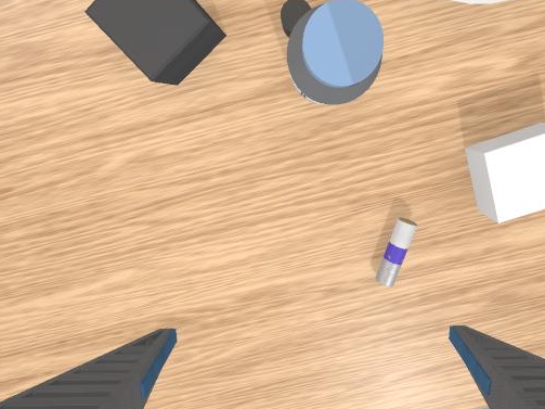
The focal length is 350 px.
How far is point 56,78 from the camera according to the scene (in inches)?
9.63

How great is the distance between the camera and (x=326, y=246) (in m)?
0.263

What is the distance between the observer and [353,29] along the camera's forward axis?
12.5 cm

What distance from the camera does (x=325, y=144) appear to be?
243 millimetres

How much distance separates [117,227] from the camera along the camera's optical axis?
0.271 metres

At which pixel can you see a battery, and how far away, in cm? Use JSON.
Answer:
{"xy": [396, 252], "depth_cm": 24.6}

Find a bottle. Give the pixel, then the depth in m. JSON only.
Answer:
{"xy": [335, 51], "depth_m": 0.128}

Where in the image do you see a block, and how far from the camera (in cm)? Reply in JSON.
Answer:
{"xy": [155, 20], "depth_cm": 18.7}

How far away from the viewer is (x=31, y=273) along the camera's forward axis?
11.29 inches

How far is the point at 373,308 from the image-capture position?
275 mm

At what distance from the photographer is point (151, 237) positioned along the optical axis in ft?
0.890

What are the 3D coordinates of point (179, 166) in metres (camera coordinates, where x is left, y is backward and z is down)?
(0.064, -0.255, -0.027)

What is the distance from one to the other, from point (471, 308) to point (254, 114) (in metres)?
0.226

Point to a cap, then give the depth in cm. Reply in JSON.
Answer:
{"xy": [293, 13], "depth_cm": 19.9}

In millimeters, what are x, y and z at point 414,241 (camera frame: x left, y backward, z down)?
(-107, -257, 28)
